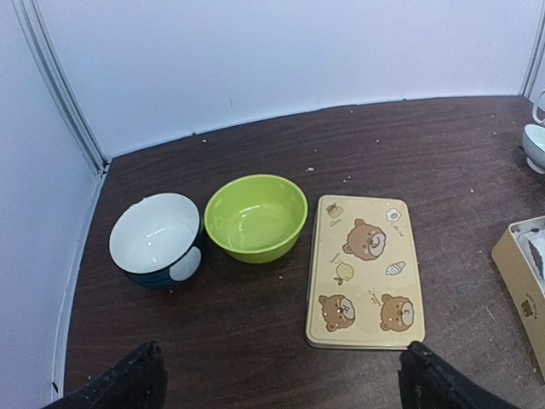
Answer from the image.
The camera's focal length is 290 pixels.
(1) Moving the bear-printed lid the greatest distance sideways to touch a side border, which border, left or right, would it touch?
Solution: Left.
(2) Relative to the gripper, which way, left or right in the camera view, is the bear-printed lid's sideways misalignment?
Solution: Right.
